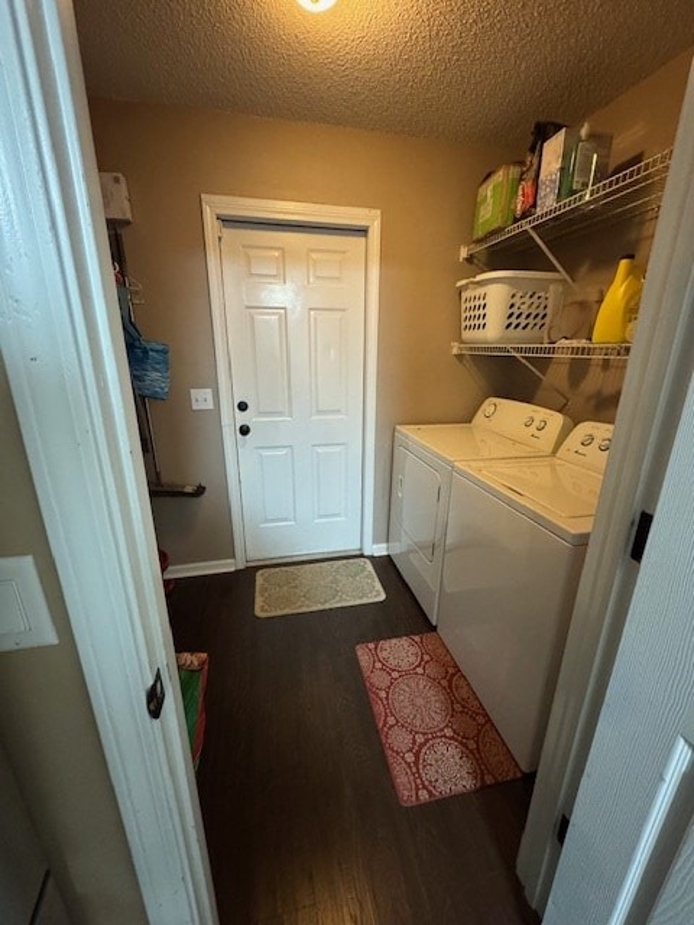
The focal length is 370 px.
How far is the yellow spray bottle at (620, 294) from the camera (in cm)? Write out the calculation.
Opposite edges: (632, 255), (602, 344)
Physical span ≈ 35.7 cm
Span in the image = √((632 - 602)² + (344 - 255)²) = 94 px
Depth = focal length × physical span / span in the image = 370 × 35.7 / 94 = 140.5 cm
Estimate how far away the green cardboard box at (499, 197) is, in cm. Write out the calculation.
Opposite edges: (521, 163), (472, 240)
Physical span ≈ 45.2 cm
Span in the image = √((521 - 472)² + (240 - 163)²) = 91 px
Depth = focal length × physical span / span in the image = 370 × 45.2 / 91 = 183.8 cm
